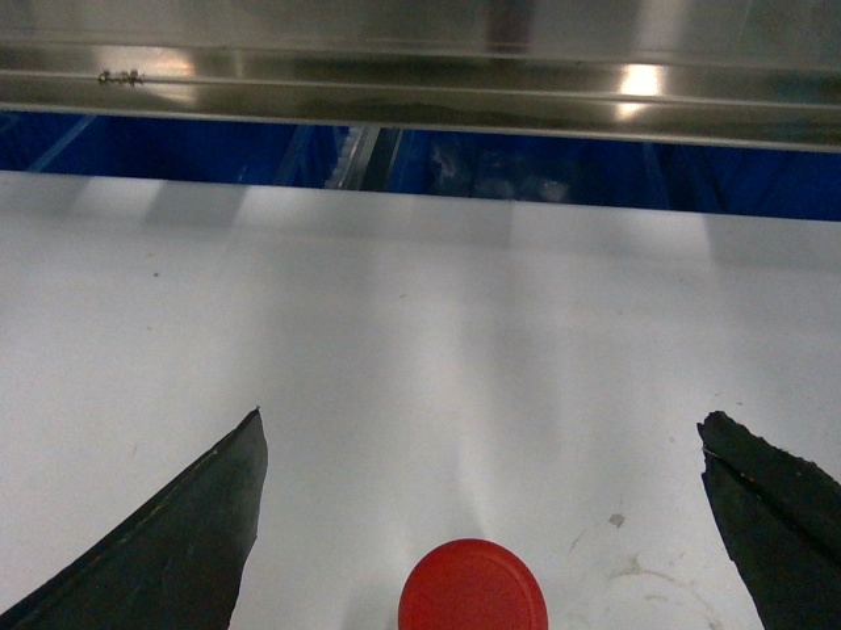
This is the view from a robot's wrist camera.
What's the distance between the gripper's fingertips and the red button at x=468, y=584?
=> The fingertips are 57 mm from the red button at x=468, y=584.
